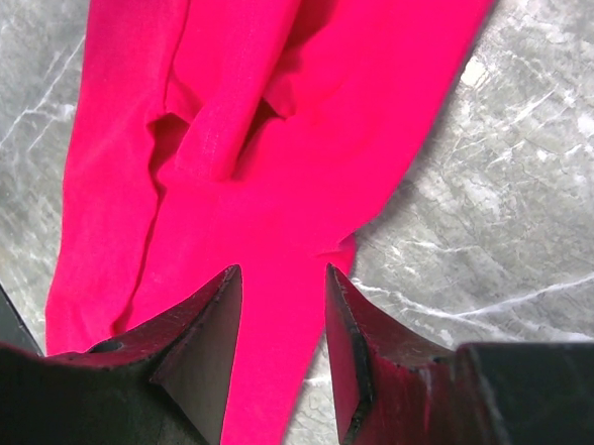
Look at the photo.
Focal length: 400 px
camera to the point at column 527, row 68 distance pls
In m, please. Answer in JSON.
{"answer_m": 0.167}
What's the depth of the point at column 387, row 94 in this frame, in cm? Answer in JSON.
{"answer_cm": 18.7}
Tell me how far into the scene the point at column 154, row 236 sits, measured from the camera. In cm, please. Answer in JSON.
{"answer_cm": 29.8}
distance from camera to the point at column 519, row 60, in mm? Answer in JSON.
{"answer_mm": 168}
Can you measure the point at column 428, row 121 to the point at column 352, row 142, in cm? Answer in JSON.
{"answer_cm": 3.8}
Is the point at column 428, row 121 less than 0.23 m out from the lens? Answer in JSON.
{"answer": true}
